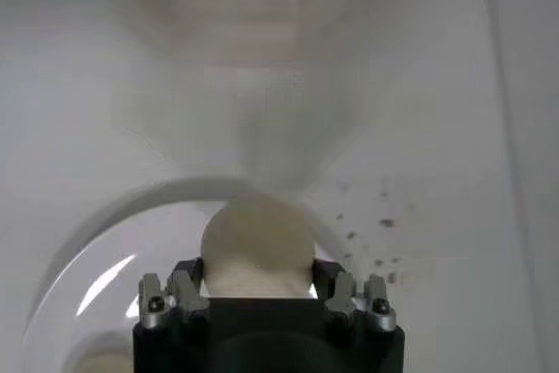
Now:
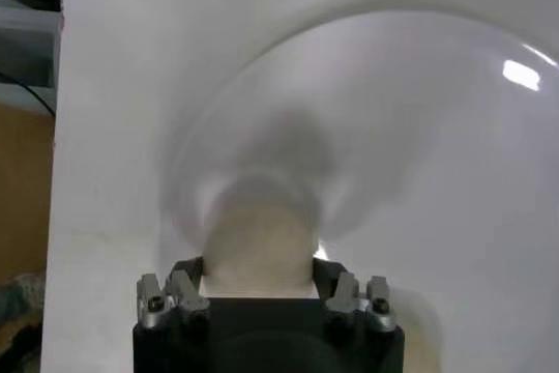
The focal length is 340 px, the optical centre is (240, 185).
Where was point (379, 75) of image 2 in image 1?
[166, 246]
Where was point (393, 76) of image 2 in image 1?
[176, 245]
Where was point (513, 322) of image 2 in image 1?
out of view
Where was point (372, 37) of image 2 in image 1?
[154, 226]
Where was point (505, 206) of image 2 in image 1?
hidden
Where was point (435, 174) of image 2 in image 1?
hidden
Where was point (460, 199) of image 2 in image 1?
hidden
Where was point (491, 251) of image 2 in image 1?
hidden
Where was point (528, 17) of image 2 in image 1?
[259, 191]
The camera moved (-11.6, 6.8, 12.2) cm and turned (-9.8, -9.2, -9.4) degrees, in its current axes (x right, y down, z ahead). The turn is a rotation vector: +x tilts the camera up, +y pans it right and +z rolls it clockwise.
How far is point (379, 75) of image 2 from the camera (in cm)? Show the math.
Match in image 1: (166, 246)
Lens distortion: small
Without the rotation = (166, 246) rotated by (9.8, 9.2, 9.4) degrees = (218, 179)
Disparity in x = 218 - 379 = -161 px
Pixels from centre = 218 - 240 = -22 px
Depth = (focal length * move right - pixels from centre * move ahead) / disparity = (340 * (-11.6) - (-22) * 12.2) / (-161) = (-3944 - (-268.4)) / (-161) = -3675.6 / (-161) = 22.8 cm
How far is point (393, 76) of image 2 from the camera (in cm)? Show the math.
Match in image 1: (176, 245)
Lens distortion: small
Without the rotation = (176, 245) rotated by (9.8, 9.2, 9.4) degrees = (228, 179)
Disparity in x = 228 - 393 = -165 px
Pixels from centre = 228 - 240 = -12 px
Depth = (focal length * move right - pixels from centre * move ahead) / disparity = (340 * (-11.6) - (-12) * 12.2) / (-165) = (-3944 - (-146.4)) / (-165) = -3797.6 / (-165) = 23.0 cm
